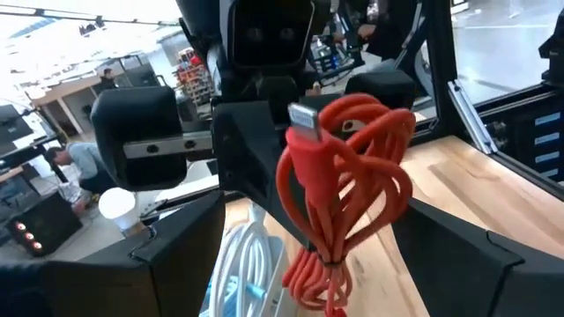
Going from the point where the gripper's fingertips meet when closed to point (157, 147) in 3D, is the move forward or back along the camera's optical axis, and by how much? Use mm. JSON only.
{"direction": "forward", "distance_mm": 48}

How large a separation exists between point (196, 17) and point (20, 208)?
3816 mm

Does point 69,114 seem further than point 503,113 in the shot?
Yes

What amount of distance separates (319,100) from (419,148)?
49.7 centimetres

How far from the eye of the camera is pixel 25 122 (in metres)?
3.437

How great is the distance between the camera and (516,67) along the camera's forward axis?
96.61 inches

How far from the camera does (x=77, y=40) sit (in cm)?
415.3

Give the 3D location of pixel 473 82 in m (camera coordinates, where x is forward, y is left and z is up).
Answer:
(2.684, -1.798, 0.749)

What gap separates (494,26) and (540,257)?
444.0cm

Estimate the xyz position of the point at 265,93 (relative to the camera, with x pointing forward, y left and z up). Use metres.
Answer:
(0.166, 0.011, 0.039)

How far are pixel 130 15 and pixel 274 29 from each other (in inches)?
208.60

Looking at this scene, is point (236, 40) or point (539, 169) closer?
point (236, 40)

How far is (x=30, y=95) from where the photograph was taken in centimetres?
395.8

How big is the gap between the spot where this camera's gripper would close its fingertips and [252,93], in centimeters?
9.0

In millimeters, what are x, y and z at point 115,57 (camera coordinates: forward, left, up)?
(4422, 2645, 1620)

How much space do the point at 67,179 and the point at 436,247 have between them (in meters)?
4.679

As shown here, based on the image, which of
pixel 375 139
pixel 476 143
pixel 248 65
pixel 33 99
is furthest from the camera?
pixel 33 99

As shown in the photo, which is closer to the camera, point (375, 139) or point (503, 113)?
point (375, 139)

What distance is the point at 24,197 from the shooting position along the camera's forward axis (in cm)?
311.0

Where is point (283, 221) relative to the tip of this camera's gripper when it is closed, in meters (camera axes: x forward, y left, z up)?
(0.026, 0.011, -0.010)

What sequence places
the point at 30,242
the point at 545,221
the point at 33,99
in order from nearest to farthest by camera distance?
the point at 545,221
the point at 30,242
the point at 33,99

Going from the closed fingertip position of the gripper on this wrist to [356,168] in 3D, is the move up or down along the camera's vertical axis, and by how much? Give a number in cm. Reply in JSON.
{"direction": "up", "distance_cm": 1.7}

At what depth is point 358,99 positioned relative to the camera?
3.13 inches

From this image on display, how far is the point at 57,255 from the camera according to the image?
9.223 ft

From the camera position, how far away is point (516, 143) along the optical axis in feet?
1.897

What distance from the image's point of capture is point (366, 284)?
0.343m

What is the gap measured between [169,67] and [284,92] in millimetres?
5276
